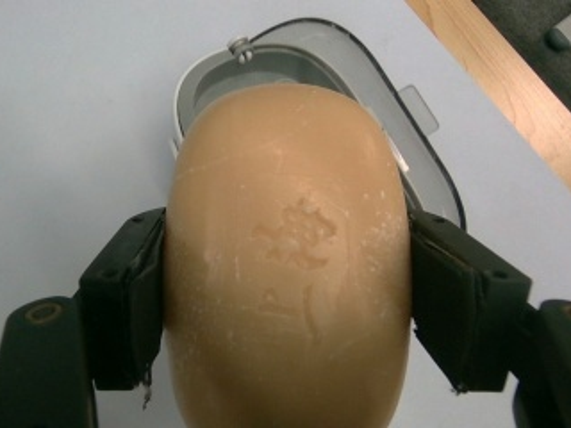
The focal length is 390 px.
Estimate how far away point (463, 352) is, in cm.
7.1
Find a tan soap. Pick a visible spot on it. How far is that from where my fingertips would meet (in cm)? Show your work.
Where the fingertips would meet: pixel (281, 236), depth ≈ 11.2 cm
Tan soap: pixel (289, 293), depth ≈ 7.3 cm
Ahead = object depth - fingertip depth = 7.3 - 11.2 = -3.9 cm
Right of the fingertips ≈ -0.2 cm
Down from the fingertips ≈ 0.8 cm
Straight-line distance = √(ahead² + right² + down²) = √((-3.9)² + (-0.2)² + 0.8²) = 4.0 cm
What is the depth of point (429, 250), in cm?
8.1
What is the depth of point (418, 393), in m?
0.19
